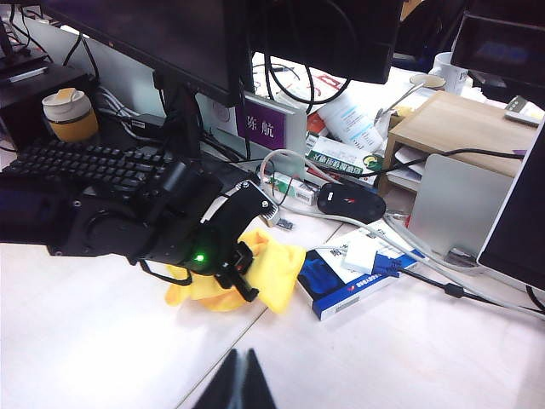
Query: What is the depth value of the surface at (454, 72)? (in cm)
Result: Somewhere near 88.2cm.
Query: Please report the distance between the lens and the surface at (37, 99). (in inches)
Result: The surface at (37, 99) sits about 30.7in away.
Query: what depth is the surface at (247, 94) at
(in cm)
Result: It's about 66.9cm away.
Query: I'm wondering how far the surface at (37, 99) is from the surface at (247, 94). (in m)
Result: I'd say 0.443m.
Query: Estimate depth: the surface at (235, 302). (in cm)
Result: It's roughly 52.3cm from the lens.
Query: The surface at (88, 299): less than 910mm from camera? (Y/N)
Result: Y.
